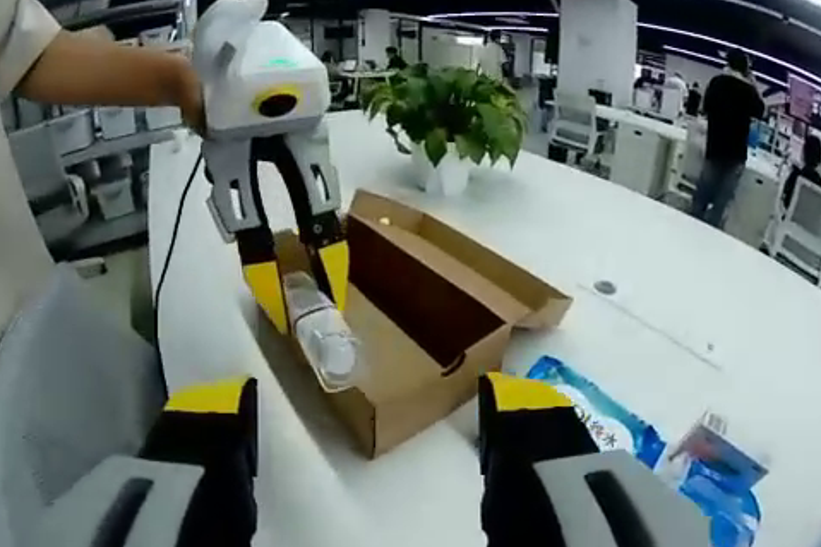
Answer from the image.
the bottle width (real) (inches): 1.0
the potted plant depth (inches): 27.7
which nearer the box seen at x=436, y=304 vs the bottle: bottle
